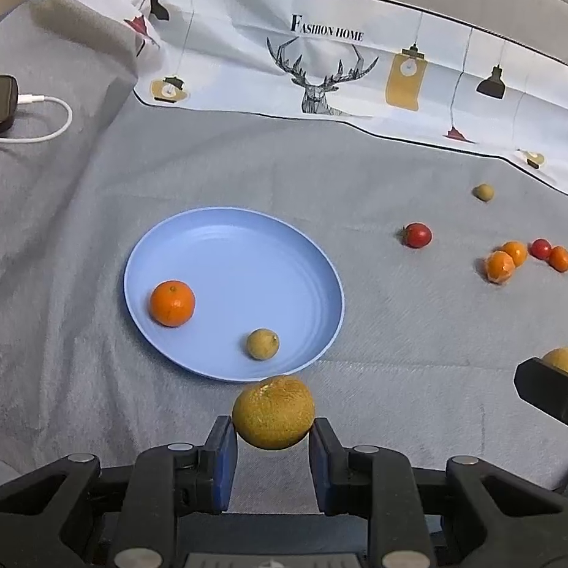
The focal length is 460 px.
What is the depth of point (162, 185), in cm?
48.9
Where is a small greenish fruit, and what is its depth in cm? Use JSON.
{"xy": [483, 192], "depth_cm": 60.8}
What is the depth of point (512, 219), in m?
0.605
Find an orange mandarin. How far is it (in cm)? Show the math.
Pixel: (171, 303)
Edge pixels: (171, 280), (171, 327)
Apparent size = 327 - 280 = 47 px
Physical size ~ 3.9 cm
Distance from the camera = focal length * physical size / apparent size = 460 * 3.9 / 47 = 38.2 cm
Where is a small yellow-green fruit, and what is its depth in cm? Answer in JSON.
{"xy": [263, 343], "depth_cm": 37.0}
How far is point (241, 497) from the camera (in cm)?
32.2
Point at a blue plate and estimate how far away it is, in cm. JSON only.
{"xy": [226, 250], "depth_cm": 44.2}
